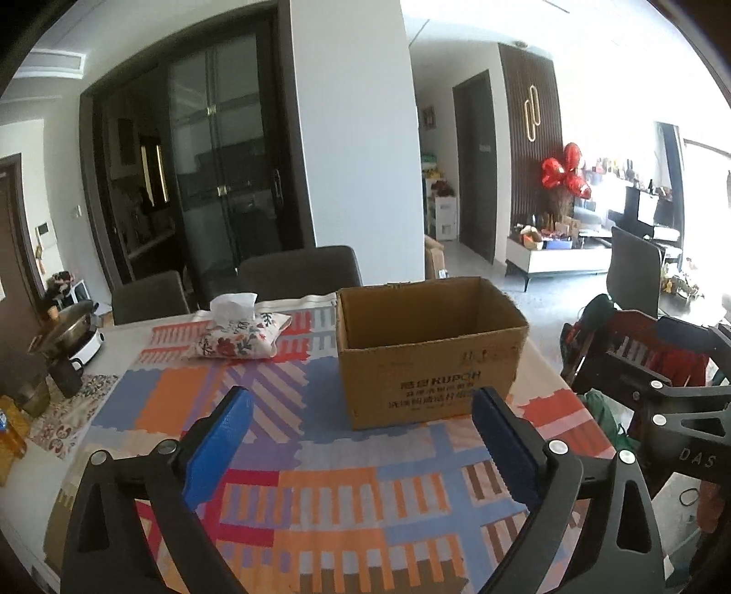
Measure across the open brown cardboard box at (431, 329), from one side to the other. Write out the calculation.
Physical span ≈ 20.6 cm
Edge pixels: (427, 280), (441, 419)
Span in pixels = √((441 − 427)² + (419 − 280)²) = 140 px
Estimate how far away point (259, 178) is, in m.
1.35
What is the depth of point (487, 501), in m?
0.25
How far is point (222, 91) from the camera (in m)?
1.06
